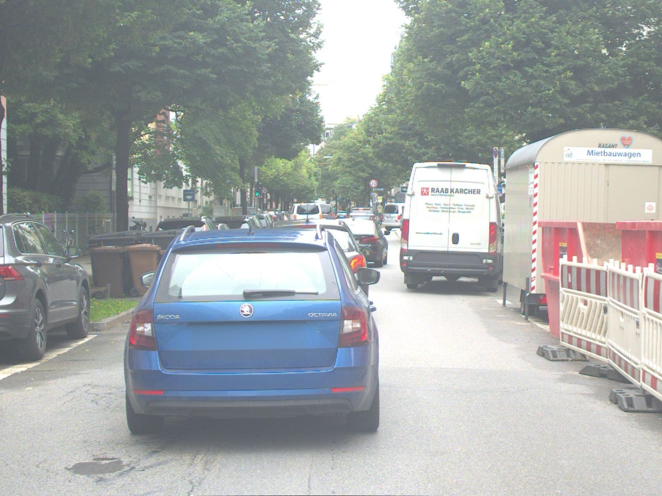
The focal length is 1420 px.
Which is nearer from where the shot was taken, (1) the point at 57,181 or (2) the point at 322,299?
(2) the point at 322,299

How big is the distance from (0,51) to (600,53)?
16247mm

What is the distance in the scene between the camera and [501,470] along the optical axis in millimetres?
8700

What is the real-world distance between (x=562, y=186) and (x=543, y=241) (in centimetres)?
88

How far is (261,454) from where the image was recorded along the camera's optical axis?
29.8ft

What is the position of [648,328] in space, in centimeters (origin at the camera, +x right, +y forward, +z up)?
(270, 1214, -68)

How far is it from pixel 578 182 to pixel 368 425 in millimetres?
12243

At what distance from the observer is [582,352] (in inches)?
606

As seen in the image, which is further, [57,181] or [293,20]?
[57,181]

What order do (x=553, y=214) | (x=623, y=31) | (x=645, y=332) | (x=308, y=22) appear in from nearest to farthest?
(x=645, y=332) < (x=553, y=214) < (x=308, y=22) < (x=623, y=31)

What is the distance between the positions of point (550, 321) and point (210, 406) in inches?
523

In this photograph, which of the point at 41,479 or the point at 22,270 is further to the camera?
the point at 22,270

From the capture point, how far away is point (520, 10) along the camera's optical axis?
36078 mm

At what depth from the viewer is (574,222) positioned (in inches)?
701

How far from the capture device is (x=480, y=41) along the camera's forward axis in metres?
34.0

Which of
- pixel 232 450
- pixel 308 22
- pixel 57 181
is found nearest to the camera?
pixel 232 450

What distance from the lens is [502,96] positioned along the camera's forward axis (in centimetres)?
3319

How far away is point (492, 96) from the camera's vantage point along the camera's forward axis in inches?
1416

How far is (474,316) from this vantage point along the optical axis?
22.1 meters

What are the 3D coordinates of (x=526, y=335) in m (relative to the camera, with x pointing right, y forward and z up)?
(2.59, 18.90, -1.15)

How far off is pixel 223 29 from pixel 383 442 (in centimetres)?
2173

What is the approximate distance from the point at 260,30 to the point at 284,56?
2012 millimetres

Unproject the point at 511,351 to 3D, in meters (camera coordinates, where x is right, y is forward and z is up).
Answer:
(2.08, 16.38, -1.19)
